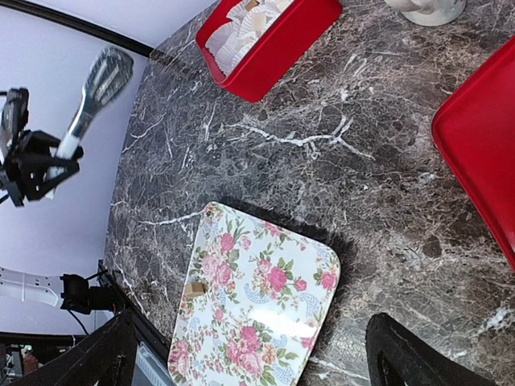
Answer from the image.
which way does the red box at (306,19) need to move to get to the red lid at (475,124)? left or right? Answer: right
If the robot picked up the red lid at (475,124), would it need to carry it left or right to reach the floral tray at (247,333)? Answer: left
When the red box at (306,19) is moved to the floral tray at (247,333), is the motion up or down in the image? Answer: down
